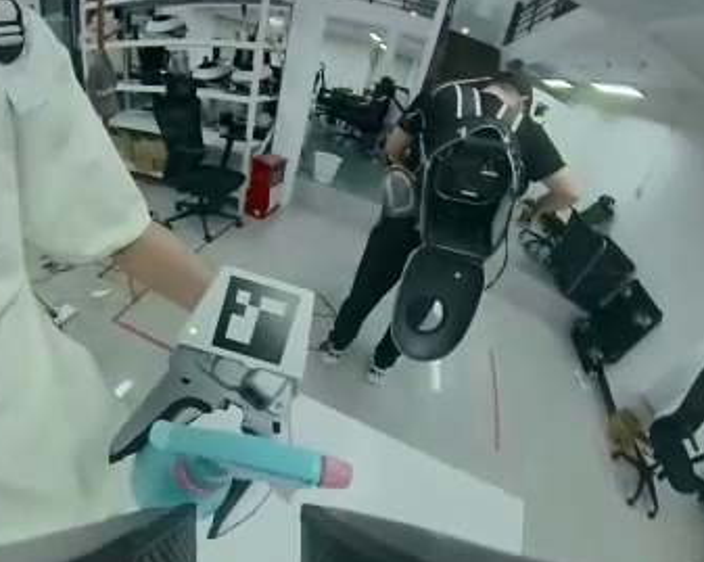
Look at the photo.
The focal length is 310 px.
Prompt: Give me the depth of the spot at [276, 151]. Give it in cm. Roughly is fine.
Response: 309 cm

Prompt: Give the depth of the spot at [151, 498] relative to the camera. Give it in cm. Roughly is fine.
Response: 16 cm

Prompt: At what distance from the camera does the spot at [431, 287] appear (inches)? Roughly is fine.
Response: 53 in

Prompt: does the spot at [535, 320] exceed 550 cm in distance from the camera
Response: no

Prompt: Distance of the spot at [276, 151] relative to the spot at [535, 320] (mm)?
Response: 3084 mm

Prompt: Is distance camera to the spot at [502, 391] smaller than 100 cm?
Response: no

